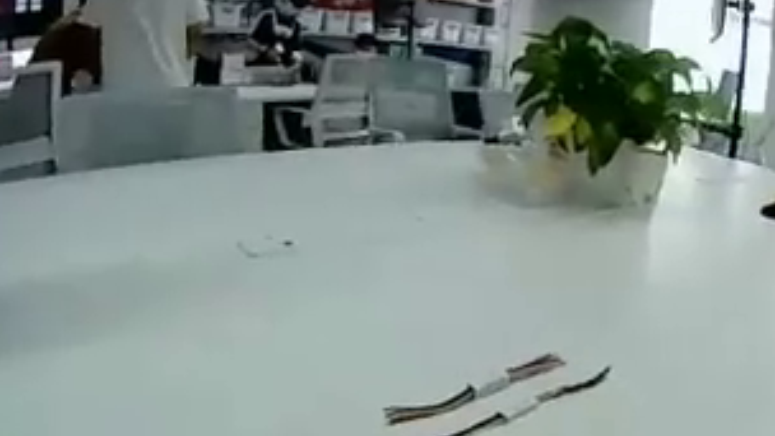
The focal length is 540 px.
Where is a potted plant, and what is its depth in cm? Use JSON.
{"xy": [615, 108], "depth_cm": 85.4}
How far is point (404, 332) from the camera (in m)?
0.46
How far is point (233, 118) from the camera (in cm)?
113.3
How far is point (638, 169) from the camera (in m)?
0.88
